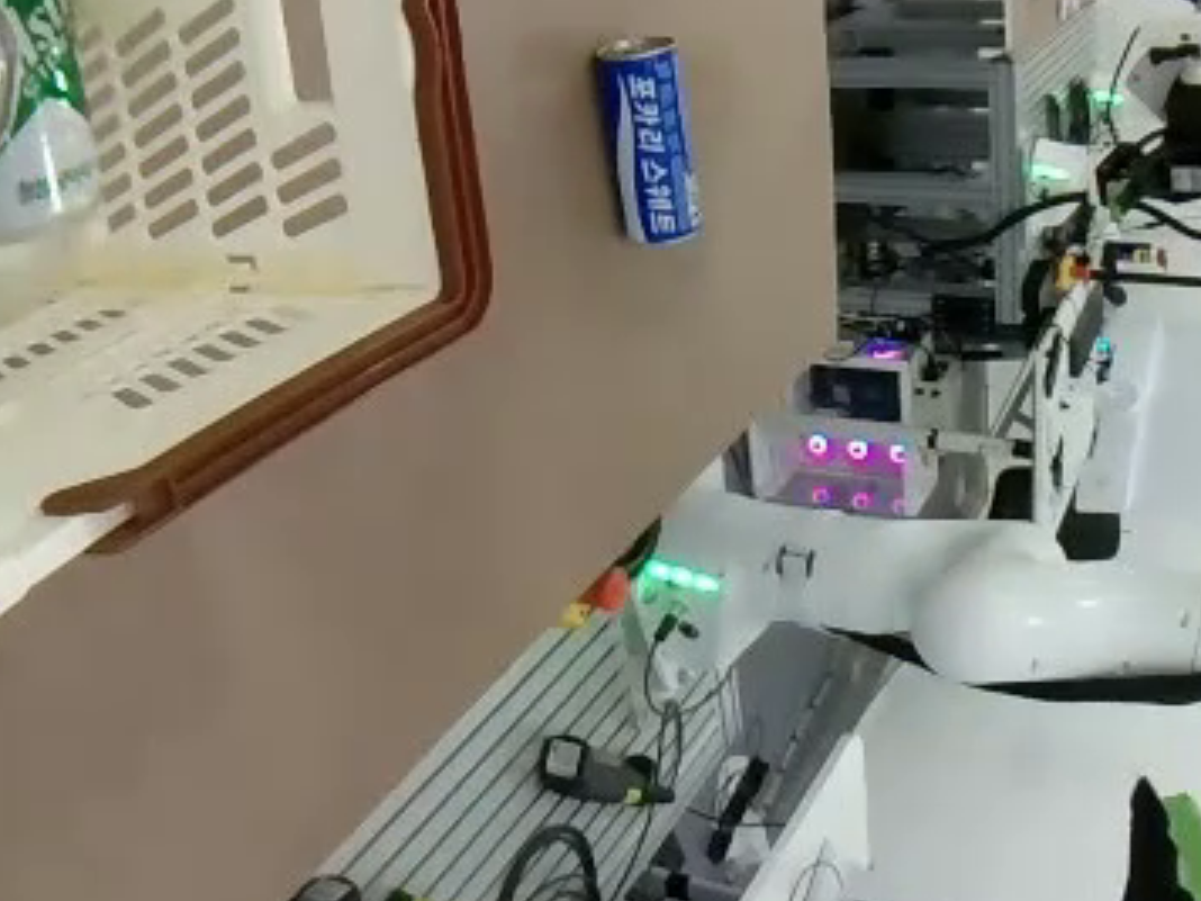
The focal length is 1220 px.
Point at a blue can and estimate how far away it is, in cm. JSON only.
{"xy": [639, 136], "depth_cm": 75.7}
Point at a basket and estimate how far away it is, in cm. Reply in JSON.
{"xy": [447, 116], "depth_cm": 33.5}
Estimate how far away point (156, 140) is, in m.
0.38
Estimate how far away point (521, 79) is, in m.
0.68
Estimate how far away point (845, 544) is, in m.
1.13
